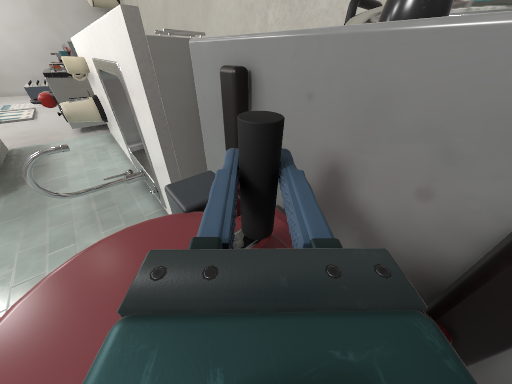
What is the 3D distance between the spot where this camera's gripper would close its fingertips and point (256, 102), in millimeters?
124

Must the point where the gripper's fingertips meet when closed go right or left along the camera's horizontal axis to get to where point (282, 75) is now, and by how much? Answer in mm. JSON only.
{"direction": "right", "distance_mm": 27}

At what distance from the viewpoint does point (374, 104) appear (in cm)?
15.3

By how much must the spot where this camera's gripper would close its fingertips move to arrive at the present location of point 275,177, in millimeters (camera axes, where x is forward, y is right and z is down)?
(-30, 12, 20)

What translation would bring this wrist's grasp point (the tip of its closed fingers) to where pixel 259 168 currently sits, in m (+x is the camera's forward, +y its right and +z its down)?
(-0.040, 0.000, 0.015)

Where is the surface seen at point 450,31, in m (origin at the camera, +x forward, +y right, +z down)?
(0.111, 0.113, -0.093)

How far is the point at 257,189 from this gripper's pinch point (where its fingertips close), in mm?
42

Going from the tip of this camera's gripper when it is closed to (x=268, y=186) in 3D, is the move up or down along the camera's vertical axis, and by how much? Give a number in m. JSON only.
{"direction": "down", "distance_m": 0.026}

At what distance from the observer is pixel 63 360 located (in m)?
0.122

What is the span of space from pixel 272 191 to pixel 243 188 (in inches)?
0.85

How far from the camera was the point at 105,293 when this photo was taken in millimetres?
157

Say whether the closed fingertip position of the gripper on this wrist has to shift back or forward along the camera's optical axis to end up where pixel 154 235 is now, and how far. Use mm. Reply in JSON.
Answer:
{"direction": "forward", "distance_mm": 42}

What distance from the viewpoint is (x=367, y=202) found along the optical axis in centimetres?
18.7

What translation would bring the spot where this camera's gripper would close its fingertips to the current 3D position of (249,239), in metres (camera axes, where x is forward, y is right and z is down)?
(0.001, -0.008, 0.071)

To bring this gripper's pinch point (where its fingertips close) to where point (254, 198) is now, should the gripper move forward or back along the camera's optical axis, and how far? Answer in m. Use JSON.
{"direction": "back", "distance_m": 0.025}

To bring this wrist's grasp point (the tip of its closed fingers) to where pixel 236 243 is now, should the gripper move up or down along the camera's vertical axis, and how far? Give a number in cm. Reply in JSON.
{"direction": "down", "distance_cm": 7.4}

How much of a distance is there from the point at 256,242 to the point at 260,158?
79 millimetres

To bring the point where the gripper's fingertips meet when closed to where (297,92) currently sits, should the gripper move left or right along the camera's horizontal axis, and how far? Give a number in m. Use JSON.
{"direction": "right", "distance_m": 0.042}

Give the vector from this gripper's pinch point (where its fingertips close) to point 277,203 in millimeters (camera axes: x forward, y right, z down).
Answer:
(134, 32, 48)
